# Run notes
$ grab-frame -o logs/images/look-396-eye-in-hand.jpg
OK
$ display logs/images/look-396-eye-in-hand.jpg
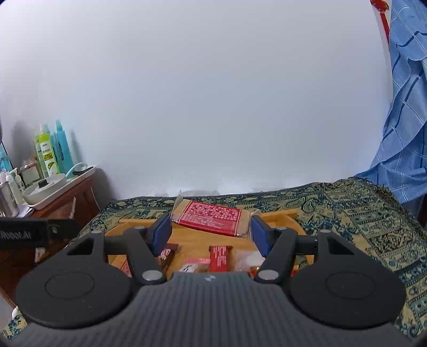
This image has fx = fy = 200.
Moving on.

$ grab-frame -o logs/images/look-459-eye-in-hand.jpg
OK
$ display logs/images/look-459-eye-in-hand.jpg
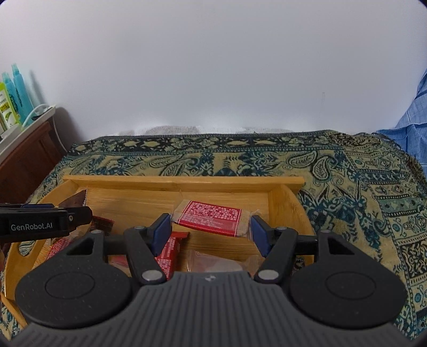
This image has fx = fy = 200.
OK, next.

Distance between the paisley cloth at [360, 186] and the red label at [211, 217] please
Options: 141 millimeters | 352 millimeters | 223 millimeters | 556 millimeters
223 millimeters
